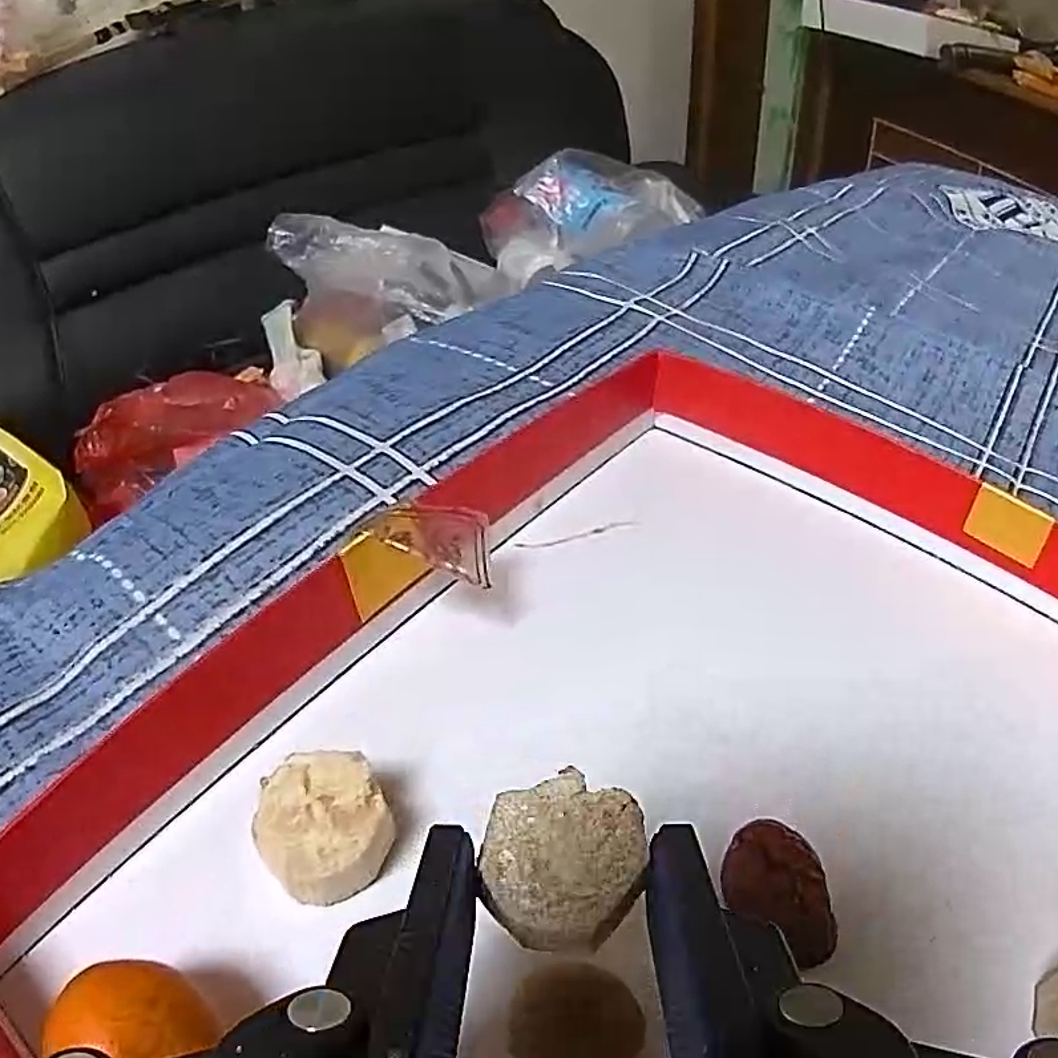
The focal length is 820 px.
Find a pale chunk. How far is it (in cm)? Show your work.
Pixel: (323, 826)
Endpoints: (285, 759), (360, 891)
Apparent span = sqrt((360 - 285)^2 + (891 - 759)^2) = 152 px
Physical span: about 2.9 cm
Depth = focal length * physical span / apparent span = 820 * 2.9 / 152 = 15.6 cm
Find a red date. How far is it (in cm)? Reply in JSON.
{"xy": [782, 888], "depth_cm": 14.0}
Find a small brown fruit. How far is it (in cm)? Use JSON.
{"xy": [576, 1025], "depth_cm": 13.4}
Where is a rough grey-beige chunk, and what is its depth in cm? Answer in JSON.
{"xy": [562, 872], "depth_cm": 11.1}
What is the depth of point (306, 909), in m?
0.149
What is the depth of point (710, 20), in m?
1.010
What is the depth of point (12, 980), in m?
0.132
